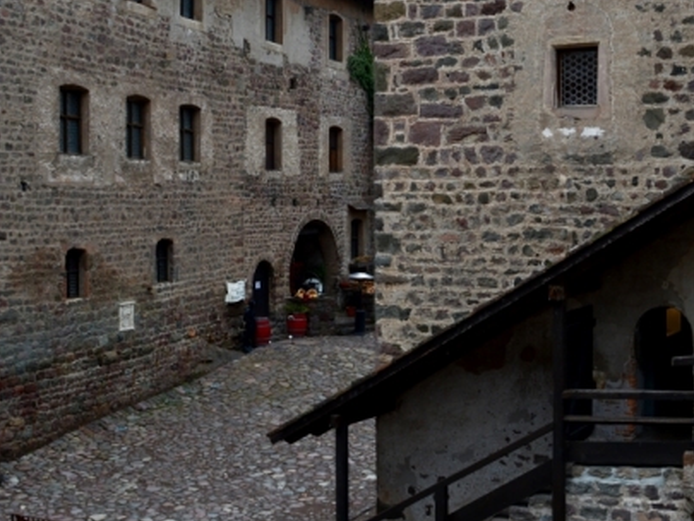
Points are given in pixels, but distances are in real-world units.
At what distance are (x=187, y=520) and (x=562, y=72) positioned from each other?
788 cm

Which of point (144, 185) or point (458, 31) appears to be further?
point (144, 185)

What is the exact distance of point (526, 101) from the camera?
10836mm

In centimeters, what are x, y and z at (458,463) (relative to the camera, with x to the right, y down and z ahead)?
(114, 207, 1100)

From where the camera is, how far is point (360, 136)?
96.7 ft

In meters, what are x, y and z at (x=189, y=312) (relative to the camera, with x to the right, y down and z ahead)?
(-3.26, 1.07, 22.69)

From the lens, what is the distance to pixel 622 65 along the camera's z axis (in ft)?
34.0

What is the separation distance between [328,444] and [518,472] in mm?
7876

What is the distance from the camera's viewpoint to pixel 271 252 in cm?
2583

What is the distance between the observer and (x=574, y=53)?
10.7 meters

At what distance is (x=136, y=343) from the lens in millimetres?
20904

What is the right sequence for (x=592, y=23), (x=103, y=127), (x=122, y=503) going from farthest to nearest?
(x=103, y=127), (x=122, y=503), (x=592, y=23)

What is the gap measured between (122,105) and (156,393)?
5.70 m

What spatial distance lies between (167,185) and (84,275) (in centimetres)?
294

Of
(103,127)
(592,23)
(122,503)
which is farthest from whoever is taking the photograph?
(103,127)

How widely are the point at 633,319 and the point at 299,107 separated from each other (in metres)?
17.5

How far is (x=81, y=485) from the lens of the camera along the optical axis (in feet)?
54.1

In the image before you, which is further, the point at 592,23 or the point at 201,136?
the point at 201,136

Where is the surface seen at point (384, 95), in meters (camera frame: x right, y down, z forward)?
(0.41, -1.80, 11.57)

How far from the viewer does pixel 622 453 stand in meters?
8.99

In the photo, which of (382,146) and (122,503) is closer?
(382,146)

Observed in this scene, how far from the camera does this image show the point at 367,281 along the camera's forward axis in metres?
28.6

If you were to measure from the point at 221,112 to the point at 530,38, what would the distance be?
528 inches
